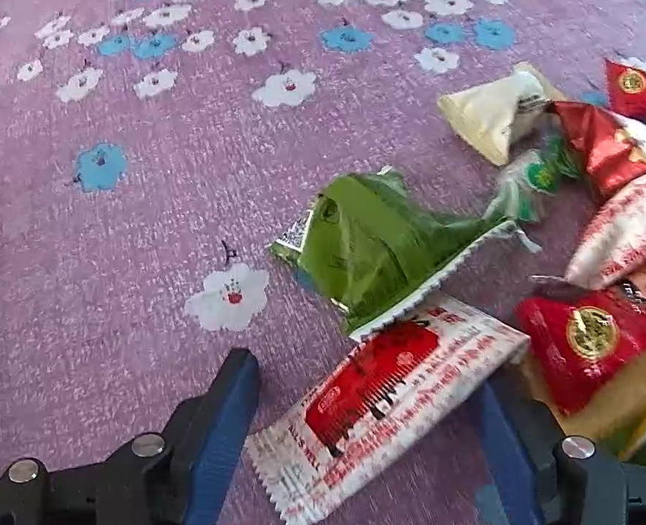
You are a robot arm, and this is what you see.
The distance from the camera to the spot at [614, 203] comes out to 0.105 m.
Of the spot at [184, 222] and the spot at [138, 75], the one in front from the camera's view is the spot at [184, 222].
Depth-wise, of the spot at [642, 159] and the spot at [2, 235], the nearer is the spot at [642, 159].
